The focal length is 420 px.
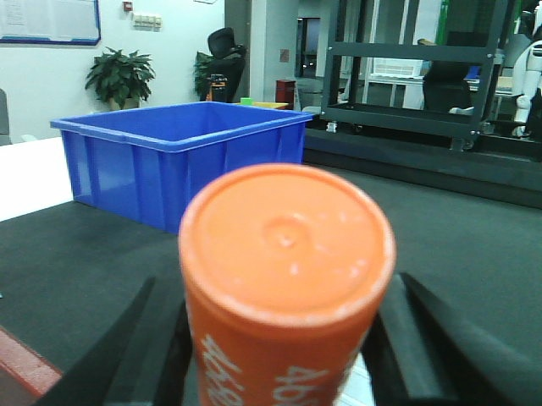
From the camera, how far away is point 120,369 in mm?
77

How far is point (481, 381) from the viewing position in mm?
69

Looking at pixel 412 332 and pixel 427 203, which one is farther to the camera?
pixel 427 203

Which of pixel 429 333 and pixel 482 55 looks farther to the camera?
pixel 482 55

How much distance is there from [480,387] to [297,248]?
4.0 centimetres

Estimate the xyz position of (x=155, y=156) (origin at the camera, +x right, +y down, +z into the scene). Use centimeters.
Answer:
(-19.5, -5.4, 69.9)

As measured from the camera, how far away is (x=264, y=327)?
7.5 centimetres

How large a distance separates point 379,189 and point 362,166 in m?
0.14

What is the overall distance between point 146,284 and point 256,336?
4.0cm

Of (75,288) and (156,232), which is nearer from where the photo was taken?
(75,288)

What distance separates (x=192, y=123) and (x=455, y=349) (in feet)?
3.63

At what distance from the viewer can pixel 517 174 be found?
3.030ft

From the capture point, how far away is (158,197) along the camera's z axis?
726mm

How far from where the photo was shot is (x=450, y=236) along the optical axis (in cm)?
77.9

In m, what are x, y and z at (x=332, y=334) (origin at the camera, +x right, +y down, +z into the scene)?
(0.011, 0.027, 0.078)

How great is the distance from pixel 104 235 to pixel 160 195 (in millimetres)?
127

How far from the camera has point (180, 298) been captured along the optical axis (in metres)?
0.10

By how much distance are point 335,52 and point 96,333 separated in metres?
1.62

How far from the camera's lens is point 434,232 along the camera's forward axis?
79.3cm

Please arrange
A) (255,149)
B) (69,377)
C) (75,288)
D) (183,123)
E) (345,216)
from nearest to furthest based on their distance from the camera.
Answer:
(69,377)
(345,216)
(75,288)
(255,149)
(183,123)

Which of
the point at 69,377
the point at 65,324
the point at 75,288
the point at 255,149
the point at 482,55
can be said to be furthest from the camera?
the point at 482,55

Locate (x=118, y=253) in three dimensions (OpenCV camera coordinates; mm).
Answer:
(-249, 105, 681)

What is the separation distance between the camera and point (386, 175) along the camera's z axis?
3.604 ft
